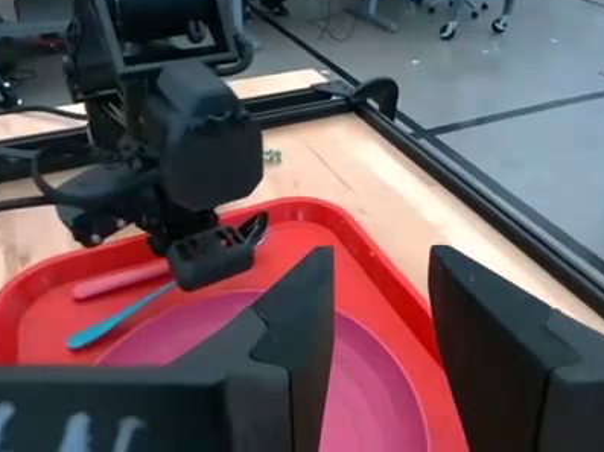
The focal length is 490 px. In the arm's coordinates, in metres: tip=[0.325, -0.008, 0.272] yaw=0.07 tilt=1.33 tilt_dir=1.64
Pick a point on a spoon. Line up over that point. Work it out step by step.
Spoon: pixel (84, 337)
Spot straight below the gripper: below the image
Gap right in the image ≈ -0.214 m
Gap up in the image ≈ 0.184 m
Image right, in the arm's axes = (cos(yaw), sin(yaw)) = (cos(0.07), sin(0.07)) = (0.998, 0.070)
Image up, in the arm's axes = (-sin(yaw), cos(yaw)) = (-0.070, 0.998)
Move = gap right × image right + gap up × image up = -0.214 × (0.998, 0.070) + 0.184 × (-0.070, 0.998) = (-0.226, 0.169) m
Target = tip + move = (0.325, -0.008) + (-0.226, 0.169) = (0.099, 0.161) m
Length of the move = √((-0.226)² + 0.169²) = 0.282 m
Lined up already (within 0.02 m)? 0.282 ≥ 0.02, so no
